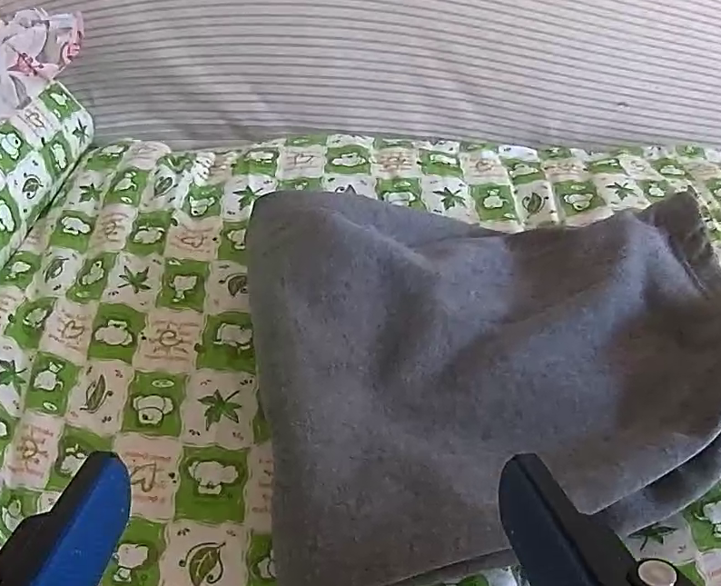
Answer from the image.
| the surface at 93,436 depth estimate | 27.2 cm |
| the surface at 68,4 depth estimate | 42.6 cm |
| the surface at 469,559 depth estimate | 19.0 cm |
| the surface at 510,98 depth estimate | 50.8 cm |
